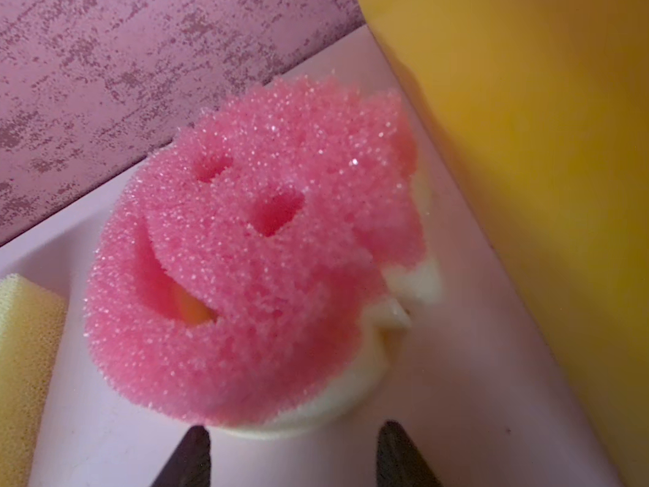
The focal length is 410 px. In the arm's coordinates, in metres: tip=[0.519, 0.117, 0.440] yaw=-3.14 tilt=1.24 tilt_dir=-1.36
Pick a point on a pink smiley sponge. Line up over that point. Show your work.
Pink smiley sponge: at (231, 348)
Spot straight below the gripper: (317, 465)
Offset right in the picture ≈ -0.004 m
Offset up in the picture ≈ 0.017 m
Picture right, in the arm's axes = (cos(yaw), sin(yaw)) = (cos(-3.14), sin(-3.14)) = (-1.000, -0.002)
Picture up, in the arm's axes = (-sin(yaw), cos(yaw)) = (0.002, -1.000)
Move = offset right × picture right + offset up × picture up = -0.004 × (-1.000, -0.002) + 0.017 × (0.002, -1.000) = (0.004, -0.017) m
Goal = tip + move = (0.519, 0.117) + (0.004, -0.017) = (0.523, 0.100) m
Distance to move = √(0.004² + (-0.017)²) = 0.017 m
Lined up already (within 0.02 m)? 0.017 < 0.02, so yes
